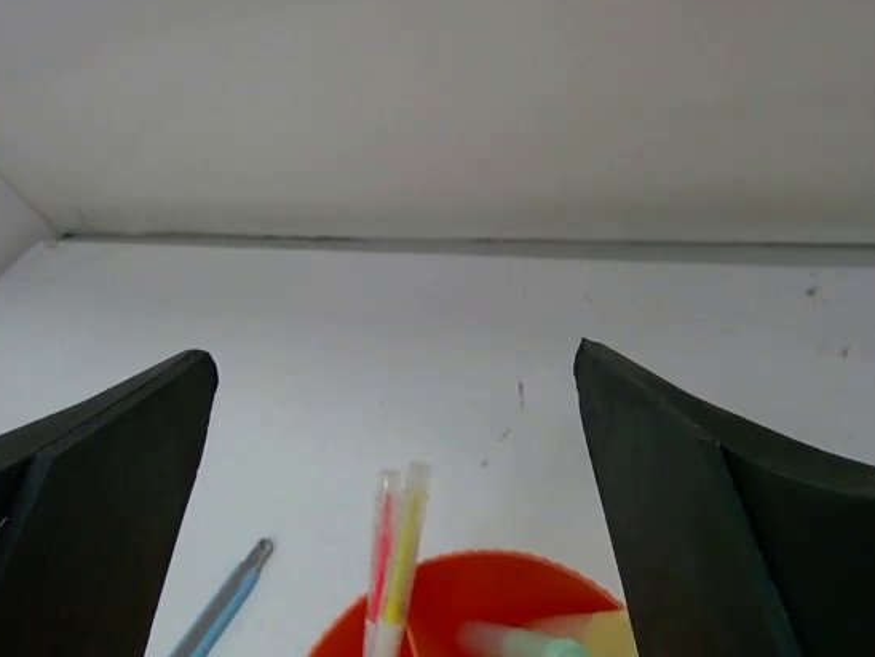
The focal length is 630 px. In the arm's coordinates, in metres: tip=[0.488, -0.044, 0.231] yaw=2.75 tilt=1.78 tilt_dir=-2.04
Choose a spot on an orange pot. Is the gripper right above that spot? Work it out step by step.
Orange pot: at (514, 589)
Going straight down, the gripper lands at: (532, 600)
Offset right in the image: about -0.005 m
Offset up in the image: about 0.005 m
Image right, in the arm's axes = (cos(yaw), sin(yaw)) = (cos(2.75), sin(2.75)) = (-0.924, 0.382)
Image up, in the arm's axes = (-sin(yaw), cos(yaw)) = (-0.382, -0.924)
Move = offset right * image right + offset up * image up = -0.005 * (-0.924, 0.382) + 0.005 * (-0.382, -0.924) = (0.003, -0.007) m
Target = tip + move = (0.488, -0.044) + (0.003, -0.007) = (0.491, -0.051) m
Length of the move = sqrt(0.003^2 + (-0.007)^2) = 0.008 m
Lined up (within 0.02 m)? 0.008 < 0.02, so yes
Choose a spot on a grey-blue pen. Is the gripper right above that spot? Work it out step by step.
Grey-blue pen: at (213, 621)
Going straight down, the gripper lands at: (532, 600)
Offset right in the image: about -0.198 m
Offset up in the image: about 0.057 m (measured in the arm's xy plane; from this camera angle, the point appears below the landing spot)
Image right, in the arm's axes = (cos(yaw), sin(yaw)) = (cos(2.75), sin(2.75)) = (-0.924, 0.382)
Image up, in the arm's axes = (-sin(yaw), cos(yaw)) = (-0.382, -0.924)
Move = offset right * image right + offset up * image up = -0.198 * (-0.924, 0.382) + 0.057 * (-0.382, -0.924) = (0.161, -0.128) m
Target = tip + move = (0.488, -0.044) + (0.161, -0.128) = (0.649, -0.172) m
Length of the move = sqrt(0.161^2 + (-0.128)^2) = 0.206 m
Lined up (within 0.02 m)? 0.206 >= 0.02, so no
